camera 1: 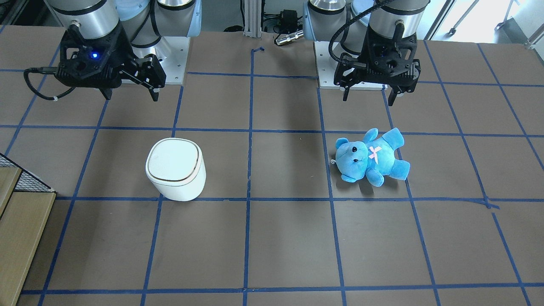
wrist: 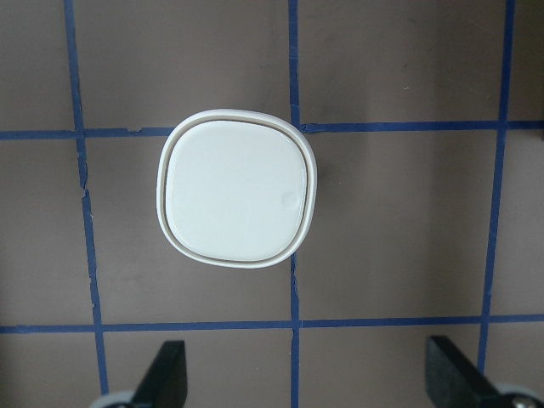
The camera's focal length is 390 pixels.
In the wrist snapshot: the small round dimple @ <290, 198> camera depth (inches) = 13
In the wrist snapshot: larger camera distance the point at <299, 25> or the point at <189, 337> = point at <189, 337>
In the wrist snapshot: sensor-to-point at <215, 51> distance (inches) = 17
